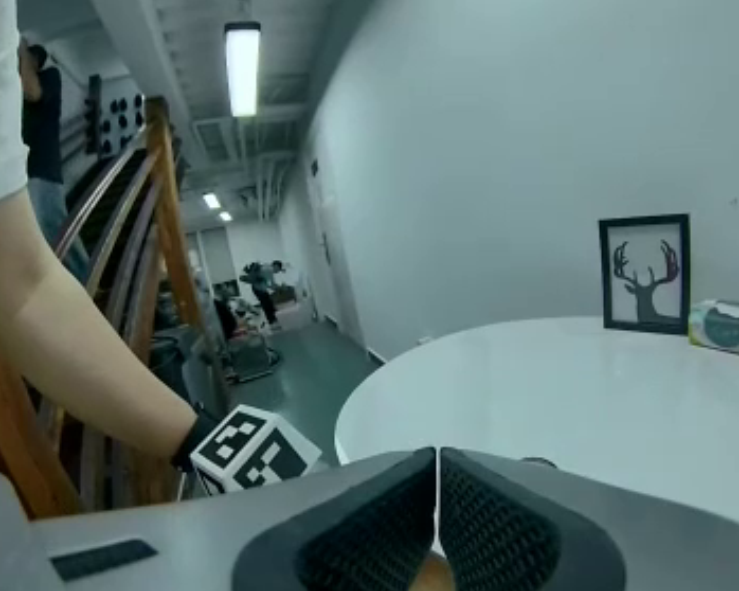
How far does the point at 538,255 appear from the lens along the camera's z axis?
770 millimetres

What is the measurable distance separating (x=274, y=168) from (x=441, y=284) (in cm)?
379.0

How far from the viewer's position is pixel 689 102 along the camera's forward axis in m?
0.322

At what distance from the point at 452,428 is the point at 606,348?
0.296 meters

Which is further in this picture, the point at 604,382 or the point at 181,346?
the point at 181,346

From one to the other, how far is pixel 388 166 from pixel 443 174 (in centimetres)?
51.4

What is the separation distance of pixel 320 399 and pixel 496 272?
1724 mm

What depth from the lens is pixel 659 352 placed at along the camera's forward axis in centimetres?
35.1

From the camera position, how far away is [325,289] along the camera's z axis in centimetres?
405.4

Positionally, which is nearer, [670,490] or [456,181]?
[670,490]

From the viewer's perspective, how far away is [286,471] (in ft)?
0.812

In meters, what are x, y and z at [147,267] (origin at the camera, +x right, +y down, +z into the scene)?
(-1.352, -0.162, 1.838)

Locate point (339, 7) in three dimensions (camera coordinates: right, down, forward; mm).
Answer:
(-283, -1850, 1707)

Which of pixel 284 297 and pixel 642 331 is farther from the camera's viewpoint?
pixel 284 297

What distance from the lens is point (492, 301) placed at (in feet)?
3.340

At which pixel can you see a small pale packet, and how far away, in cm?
[731, 323], 26.7 cm

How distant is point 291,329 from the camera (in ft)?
14.925

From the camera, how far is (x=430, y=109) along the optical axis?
1076 millimetres
